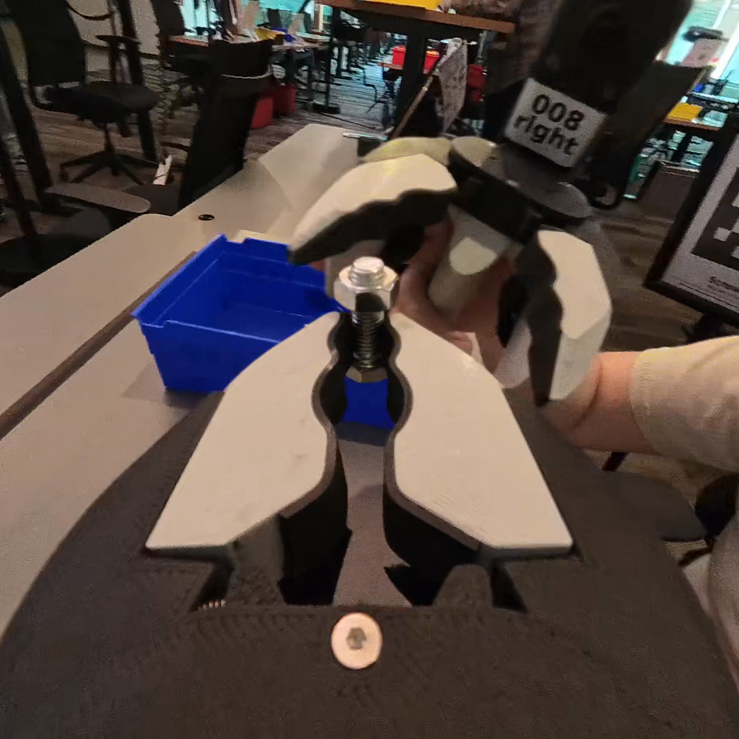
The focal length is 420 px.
Compared with the spot at pixel (393, 510), is the spot at pixel (194, 228) farther from the camera? Answer in JSON. -> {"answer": true}
Now find how far the spot at pixel (194, 228) is from the spot at pixel (206, 262). Use mm. Answer in JSON. -> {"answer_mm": 328}
Check: the spot at pixel (625, 281) nearer than 2000 mm to camera? Answer in JSON. -> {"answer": false}
Any idea how far the spot at pixel (11, 324) is from the spot at pixel (625, 281) (mm)? Answer in JSON. -> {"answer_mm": 2896}
camera to the spot at pixel (252, 16) distance pls
Use mm. Answer in JSON. -> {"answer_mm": 3771}
What is the distance between the camera and the spot at pixel (291, 170) (mm)? Answer in JSON. -> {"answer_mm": 1245}
The spot at pixel (11, 324) — depth (mm)? Answer in JSON. -> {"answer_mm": 519}
From this vantage point, how far off is the spot at pixel (206, 262) (mm)? Answer in JSON. -> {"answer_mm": 522}
